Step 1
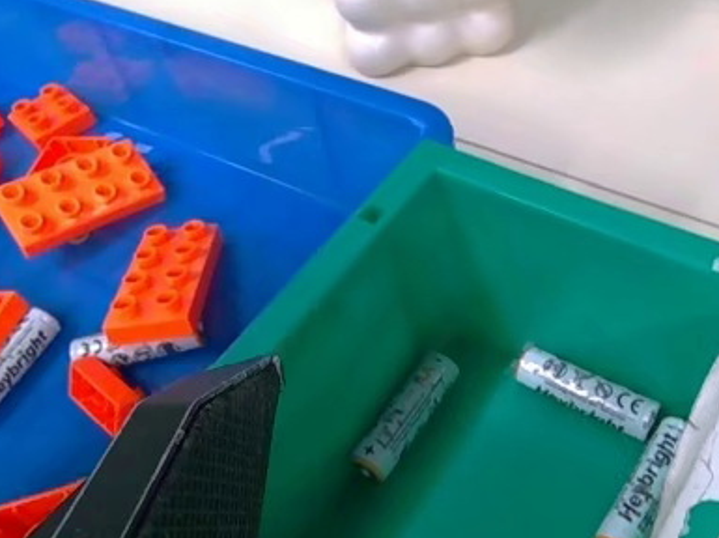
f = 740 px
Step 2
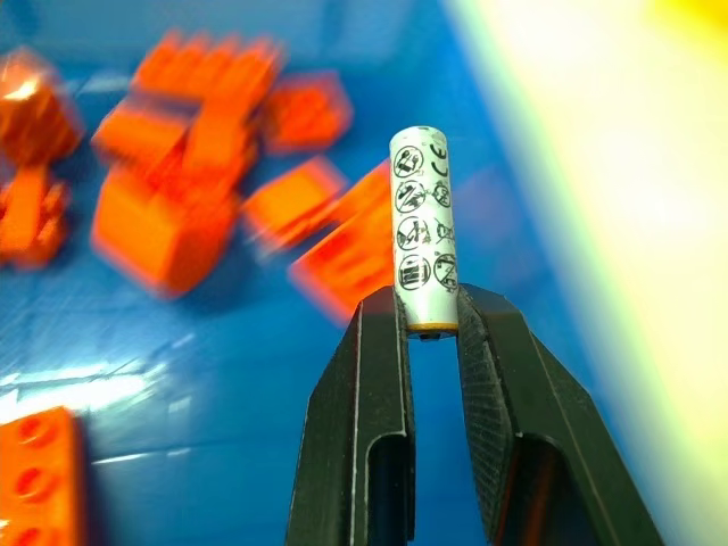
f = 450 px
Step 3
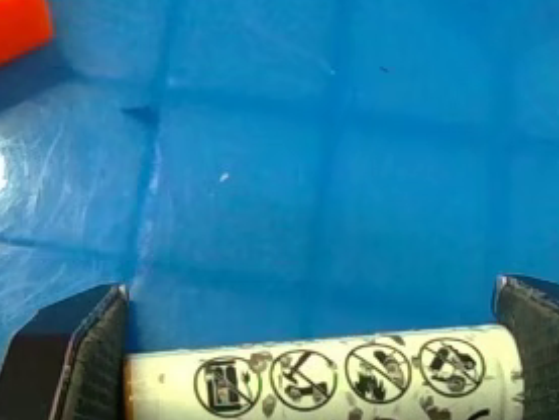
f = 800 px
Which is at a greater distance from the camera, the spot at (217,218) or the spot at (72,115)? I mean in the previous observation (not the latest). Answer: The spot at (72,115), it's more distant.
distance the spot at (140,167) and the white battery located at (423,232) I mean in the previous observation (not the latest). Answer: Around 12 cm, point to point.
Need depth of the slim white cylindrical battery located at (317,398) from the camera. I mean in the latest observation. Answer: It's roughly 10 cm from the lens.
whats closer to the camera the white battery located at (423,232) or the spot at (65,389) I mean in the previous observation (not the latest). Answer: the white battery located at (423,232)
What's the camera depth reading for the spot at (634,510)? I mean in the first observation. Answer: Close to 19 cm.
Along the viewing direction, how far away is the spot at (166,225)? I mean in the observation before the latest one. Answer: That's 14 cm.
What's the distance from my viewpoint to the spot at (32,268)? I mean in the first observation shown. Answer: I'd estimate 31 cm.
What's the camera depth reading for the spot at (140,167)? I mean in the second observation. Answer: 17 cm or so.
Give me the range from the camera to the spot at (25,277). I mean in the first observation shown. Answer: 31 cm or so.
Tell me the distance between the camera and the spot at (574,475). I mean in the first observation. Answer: The depth is 21 cm.
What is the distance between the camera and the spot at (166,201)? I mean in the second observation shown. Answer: Estimated at 15 cm.
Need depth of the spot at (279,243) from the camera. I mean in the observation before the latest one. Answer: Estimated at 17 cm.
